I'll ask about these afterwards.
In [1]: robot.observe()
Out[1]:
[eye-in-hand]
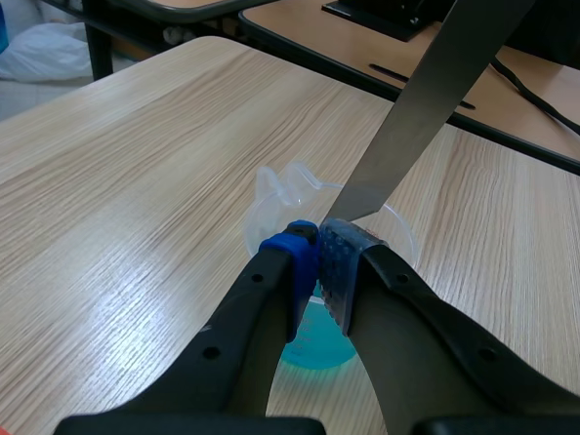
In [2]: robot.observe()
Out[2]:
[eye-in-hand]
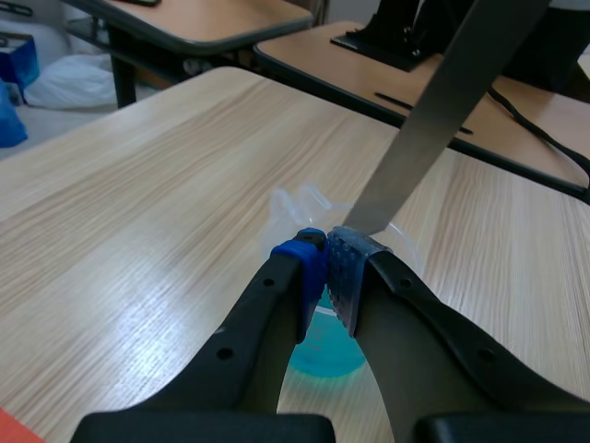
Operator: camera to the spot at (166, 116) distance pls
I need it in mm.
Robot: 451 mm.
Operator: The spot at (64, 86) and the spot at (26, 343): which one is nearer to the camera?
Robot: The spot at (26, 343).
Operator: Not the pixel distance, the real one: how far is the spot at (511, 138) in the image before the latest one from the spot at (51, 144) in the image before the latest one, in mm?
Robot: 555 mm.
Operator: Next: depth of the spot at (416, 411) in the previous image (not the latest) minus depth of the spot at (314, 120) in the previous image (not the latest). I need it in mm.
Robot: -392 mm.
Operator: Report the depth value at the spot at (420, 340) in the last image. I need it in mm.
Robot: 72 mm.
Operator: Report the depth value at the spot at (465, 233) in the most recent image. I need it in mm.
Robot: 392 mm.
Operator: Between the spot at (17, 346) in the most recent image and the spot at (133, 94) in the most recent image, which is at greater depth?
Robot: The spot at (133, 94) in the most recent image.
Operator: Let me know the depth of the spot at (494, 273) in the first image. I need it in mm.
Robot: 338 mm.
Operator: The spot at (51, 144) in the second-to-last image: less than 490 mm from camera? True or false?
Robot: True.
